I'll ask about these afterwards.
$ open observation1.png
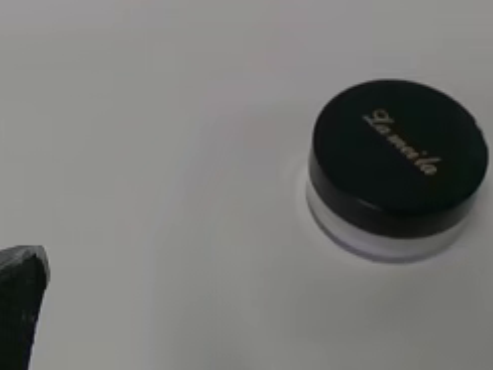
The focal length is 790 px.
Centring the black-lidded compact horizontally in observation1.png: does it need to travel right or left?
Left
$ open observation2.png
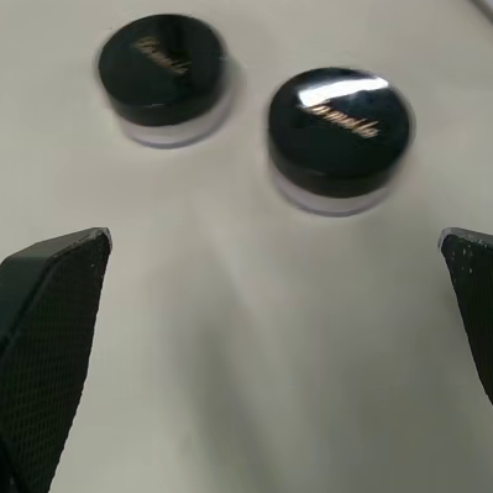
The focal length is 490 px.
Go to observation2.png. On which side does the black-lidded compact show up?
Right
